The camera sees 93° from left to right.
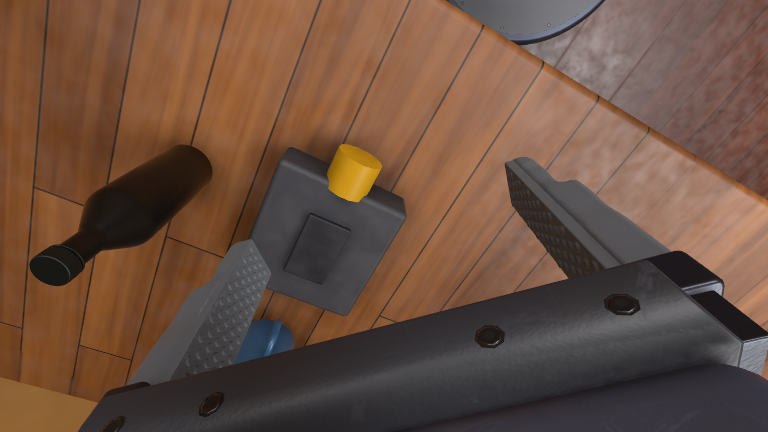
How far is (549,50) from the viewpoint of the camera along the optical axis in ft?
4.182

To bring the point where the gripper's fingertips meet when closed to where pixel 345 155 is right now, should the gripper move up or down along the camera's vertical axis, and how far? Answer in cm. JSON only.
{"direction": "up", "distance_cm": 7.5}

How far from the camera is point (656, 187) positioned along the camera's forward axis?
1.724 ft

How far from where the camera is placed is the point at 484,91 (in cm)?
45.9

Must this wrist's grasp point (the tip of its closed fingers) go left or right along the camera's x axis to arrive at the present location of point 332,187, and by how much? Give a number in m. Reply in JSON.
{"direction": "left", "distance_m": 0.062}

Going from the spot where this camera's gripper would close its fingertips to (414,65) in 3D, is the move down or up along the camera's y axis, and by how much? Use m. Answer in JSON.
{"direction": "up", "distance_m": 0.186}

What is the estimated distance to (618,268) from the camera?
0.063m

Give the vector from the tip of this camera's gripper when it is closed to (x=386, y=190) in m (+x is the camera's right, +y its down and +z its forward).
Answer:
(0.005, -0.039, 0.362)

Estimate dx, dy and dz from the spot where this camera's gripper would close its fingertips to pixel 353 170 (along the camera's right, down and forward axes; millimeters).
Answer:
(-35, -57, 280)

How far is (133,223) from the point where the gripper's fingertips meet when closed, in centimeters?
30.4

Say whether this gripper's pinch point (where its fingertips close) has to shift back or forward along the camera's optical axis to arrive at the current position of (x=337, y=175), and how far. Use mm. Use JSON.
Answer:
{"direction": "forward", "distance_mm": 289}

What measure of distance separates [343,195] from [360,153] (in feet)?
0.199

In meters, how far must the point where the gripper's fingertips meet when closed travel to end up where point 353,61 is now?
0.343

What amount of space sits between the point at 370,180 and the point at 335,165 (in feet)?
0.154

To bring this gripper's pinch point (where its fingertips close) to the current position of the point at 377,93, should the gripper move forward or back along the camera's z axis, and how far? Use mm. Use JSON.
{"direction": "forward", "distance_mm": 302}

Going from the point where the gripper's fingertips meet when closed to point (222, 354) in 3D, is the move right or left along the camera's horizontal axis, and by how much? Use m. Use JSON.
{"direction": "left", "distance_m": 0.050}

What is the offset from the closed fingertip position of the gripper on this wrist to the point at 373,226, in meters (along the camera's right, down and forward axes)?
(-0.012, 0.012, 0.327)

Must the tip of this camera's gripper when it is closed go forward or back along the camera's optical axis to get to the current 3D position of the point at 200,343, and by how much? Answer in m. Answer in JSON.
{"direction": "back", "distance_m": 0.046}

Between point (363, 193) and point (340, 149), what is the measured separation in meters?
0.062

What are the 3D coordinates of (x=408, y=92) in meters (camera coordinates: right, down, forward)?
(0.031, -0.156, 0.458)
